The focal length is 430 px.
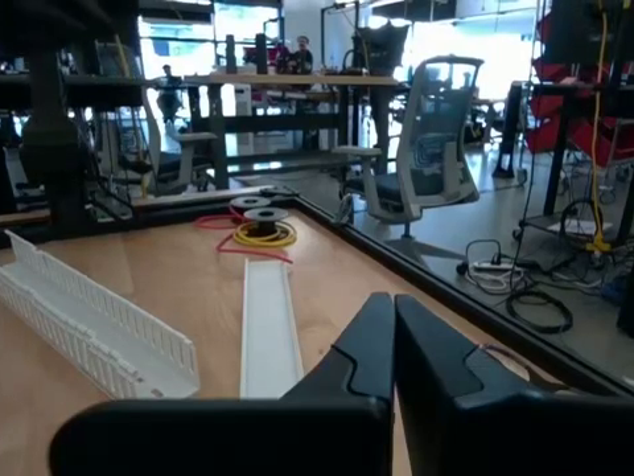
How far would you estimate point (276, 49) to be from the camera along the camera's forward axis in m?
2.584

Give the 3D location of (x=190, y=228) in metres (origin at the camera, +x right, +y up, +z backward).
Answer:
(-0.208, 0.016, -0.725)

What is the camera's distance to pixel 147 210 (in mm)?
771

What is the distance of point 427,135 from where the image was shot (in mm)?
1909

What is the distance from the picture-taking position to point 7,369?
1.245ft

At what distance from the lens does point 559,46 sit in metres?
2.327

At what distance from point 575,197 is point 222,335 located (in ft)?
10.932

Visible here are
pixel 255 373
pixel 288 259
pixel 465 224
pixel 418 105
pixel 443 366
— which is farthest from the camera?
pixel 465 224

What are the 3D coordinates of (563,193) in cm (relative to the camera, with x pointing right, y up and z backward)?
(189.8, 34.0, -316.6)

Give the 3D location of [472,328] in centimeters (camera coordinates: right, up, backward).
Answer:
(16.3, -9.5, -43.9)

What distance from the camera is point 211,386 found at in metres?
0.358

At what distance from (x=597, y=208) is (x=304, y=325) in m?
2.680

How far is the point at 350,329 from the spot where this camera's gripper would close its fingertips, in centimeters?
2.9

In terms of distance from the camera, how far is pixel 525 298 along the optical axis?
217.7 centimetres

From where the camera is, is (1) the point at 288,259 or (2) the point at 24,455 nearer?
(2) the point at 24,455

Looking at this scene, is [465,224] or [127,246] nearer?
[127,246]

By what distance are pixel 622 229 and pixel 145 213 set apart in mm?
2809

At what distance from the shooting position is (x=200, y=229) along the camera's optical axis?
718mm

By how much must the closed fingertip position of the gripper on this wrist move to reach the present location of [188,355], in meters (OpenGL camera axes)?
(-0.125, -0.079, -0.256)

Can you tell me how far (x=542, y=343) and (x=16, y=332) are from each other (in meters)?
0.505

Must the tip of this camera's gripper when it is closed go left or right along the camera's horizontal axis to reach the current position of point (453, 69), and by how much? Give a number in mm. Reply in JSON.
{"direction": "right", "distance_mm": 573}

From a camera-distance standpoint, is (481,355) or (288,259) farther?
(288,259)

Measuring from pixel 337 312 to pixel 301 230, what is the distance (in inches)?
10.48

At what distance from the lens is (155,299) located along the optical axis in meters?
0.496

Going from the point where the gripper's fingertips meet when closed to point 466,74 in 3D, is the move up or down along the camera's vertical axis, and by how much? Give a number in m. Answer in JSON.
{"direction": "up", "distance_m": 0.744}

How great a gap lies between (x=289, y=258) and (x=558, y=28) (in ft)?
8.244

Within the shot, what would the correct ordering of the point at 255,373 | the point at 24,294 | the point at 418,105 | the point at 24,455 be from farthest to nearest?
the point at 418,105
the point at 24,294
the point at 255,373
the point at 24,455
